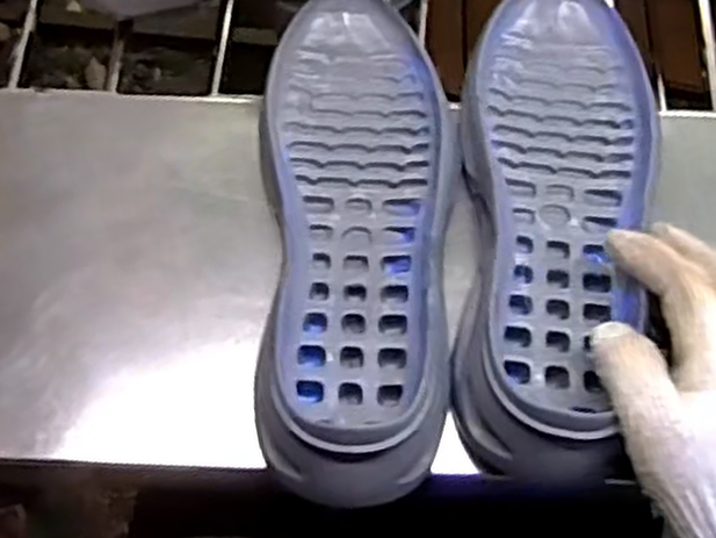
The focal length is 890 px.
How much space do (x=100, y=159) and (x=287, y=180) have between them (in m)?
0.13

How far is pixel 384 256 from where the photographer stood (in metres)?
0.51

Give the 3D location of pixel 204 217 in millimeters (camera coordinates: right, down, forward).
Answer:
(-93, -31, 543)

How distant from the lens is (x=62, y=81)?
0.89 m

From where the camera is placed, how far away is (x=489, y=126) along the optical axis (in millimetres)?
551

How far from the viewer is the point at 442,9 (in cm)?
105.6

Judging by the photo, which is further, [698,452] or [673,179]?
[673,179]

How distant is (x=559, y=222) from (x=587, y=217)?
0.056 ft

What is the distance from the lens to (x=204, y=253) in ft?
1.75

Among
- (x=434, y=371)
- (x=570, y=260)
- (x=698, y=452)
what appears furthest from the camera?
(x=570, y=260)

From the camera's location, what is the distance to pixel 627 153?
541mm

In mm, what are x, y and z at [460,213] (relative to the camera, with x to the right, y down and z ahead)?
(63, -34, 549)

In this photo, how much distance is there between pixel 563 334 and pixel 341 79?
21.2 cm

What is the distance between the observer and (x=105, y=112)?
0.58 m

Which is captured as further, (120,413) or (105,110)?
(105,110)

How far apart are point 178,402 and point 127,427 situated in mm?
30

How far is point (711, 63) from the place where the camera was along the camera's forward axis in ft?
2.10

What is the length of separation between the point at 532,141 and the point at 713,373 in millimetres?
191

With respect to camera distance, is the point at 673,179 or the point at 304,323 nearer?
the point at 304,323

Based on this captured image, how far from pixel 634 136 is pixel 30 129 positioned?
1.276 feet

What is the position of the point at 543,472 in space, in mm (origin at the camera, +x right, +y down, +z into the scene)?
(95, 104, 459)

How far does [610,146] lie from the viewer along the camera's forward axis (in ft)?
1.80

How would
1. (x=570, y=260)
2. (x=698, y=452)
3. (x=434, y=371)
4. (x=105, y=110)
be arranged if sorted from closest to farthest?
(x=698, y=452)
(x=434, y=371)
(x=570, y=260)
(x=105, y=110)
